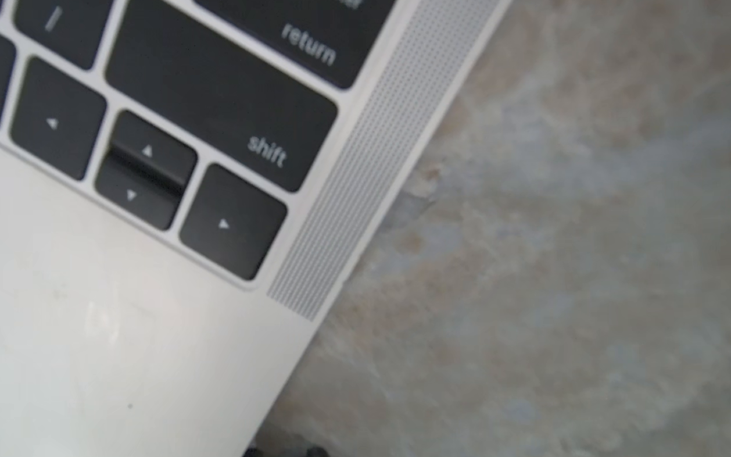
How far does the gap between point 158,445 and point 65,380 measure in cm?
2.7

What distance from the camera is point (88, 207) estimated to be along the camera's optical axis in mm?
71

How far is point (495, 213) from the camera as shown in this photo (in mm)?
86

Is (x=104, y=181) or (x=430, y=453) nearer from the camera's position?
(x=104, y=181)

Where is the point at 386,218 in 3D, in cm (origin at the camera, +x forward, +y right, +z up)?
(8.3, 0.3, 0.2)

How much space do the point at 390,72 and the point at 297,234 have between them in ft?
0.109

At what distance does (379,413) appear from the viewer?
0.095 m

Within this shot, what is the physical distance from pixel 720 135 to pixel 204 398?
0.115m

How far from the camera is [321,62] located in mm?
71

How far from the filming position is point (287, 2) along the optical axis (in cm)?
6.7

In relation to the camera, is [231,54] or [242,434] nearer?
[231,54]

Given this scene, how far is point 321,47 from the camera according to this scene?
70 mm

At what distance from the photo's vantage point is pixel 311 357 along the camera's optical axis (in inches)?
3.53

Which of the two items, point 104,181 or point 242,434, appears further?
point 242,434

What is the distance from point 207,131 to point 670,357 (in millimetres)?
105

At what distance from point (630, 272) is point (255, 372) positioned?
8.2 centimetres

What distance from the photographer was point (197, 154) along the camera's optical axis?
0.234 ft

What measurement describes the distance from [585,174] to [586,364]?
1.53 inches

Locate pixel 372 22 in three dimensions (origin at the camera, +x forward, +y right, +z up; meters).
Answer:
(0.070, 0.000, 0.033)

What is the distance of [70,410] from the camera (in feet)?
0.269

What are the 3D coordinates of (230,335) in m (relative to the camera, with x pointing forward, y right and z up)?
(0.084, -0.031, -0.023)
